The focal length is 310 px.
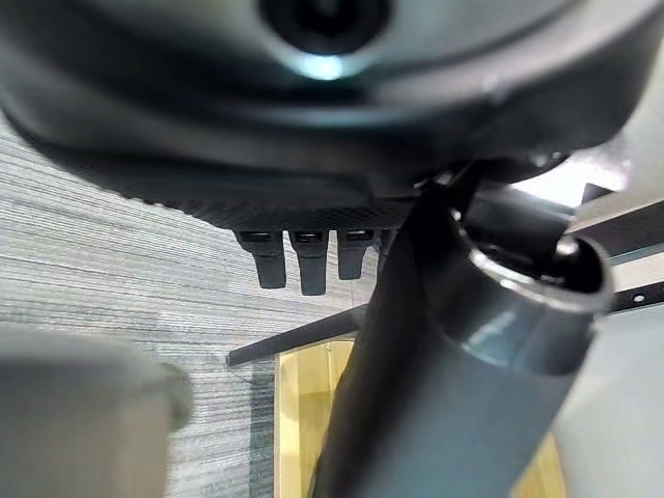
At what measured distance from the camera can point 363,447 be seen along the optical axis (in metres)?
0.068

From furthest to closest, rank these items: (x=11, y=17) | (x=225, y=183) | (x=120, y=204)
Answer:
1. (x=120, y=204)
2. (x=225, y=183)
3. (x=11, y=17)

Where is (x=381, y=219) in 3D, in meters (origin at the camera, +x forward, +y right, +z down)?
(0.082, 0.009, -0.011)

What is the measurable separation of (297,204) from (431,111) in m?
0.037

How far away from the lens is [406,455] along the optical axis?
0.062 meters

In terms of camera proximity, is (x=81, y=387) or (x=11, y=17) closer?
(x=11, y=17)

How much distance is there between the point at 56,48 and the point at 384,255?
0.269ft

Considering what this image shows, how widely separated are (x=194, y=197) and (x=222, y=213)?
1.7 cm

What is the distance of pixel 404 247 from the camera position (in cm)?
6.4

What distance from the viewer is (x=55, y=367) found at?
0.063 meters

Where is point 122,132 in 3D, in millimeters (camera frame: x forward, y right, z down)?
(51, -36, -21)

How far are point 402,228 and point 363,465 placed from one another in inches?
2.04

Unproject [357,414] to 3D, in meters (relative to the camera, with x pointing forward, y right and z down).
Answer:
(0.069, 0.002, 0.033)

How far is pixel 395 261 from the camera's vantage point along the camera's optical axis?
66mm

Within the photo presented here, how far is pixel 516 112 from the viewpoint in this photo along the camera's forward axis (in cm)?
4.9

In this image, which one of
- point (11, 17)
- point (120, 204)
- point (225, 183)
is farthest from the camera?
point (120, 204)

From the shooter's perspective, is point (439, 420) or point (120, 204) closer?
point (439, 420)

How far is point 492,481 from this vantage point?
6.1 centimetres

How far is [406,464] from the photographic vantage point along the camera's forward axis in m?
0.063

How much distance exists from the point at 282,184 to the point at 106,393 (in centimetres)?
6.0

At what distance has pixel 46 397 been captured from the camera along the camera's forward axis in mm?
58
